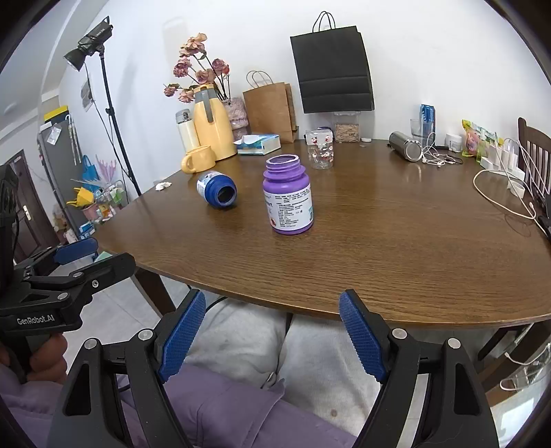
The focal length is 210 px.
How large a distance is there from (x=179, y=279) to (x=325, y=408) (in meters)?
0.240

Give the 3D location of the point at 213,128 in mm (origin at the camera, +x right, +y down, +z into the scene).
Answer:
(-218, -389, 688)

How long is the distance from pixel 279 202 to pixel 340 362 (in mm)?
207

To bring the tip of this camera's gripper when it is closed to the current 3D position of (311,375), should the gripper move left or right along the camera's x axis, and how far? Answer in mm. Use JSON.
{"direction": "right", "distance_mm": 43}

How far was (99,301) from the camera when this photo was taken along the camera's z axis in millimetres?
1224

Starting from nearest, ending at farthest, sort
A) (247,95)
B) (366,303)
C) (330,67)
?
(366,303)
(330,67)
(247,95)

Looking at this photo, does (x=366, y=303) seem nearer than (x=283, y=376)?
Yes

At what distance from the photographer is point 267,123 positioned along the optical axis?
81.2 cm

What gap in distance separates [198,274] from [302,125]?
2.629 ft

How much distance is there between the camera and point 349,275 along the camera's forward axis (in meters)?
0.216

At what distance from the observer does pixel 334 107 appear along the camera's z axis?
0.617 m

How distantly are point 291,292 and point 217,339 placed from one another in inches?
5.78

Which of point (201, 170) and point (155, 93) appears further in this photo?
point (155, 93)

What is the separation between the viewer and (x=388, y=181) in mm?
384

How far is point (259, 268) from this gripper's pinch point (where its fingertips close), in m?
0.124

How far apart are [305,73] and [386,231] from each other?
2.132 feet

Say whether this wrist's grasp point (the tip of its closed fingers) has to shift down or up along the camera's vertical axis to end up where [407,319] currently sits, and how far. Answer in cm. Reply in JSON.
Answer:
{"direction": "down", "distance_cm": 4.2}

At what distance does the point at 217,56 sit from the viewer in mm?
711

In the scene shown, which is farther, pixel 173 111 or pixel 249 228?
pixel 173 111

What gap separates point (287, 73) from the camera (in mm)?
690

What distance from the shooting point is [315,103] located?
63.7 centimetres

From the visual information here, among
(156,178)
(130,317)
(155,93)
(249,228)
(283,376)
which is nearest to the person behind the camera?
(283,376)

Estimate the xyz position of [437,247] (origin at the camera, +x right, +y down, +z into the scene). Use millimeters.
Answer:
(214, 17, 214)

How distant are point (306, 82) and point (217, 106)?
0.335 metres

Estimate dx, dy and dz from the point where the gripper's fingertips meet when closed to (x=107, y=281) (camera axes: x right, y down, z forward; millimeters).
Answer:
(-110, -6, -23)

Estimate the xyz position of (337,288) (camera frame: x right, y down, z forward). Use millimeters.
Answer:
(66, 55, 205)

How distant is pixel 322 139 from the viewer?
1.435 feet
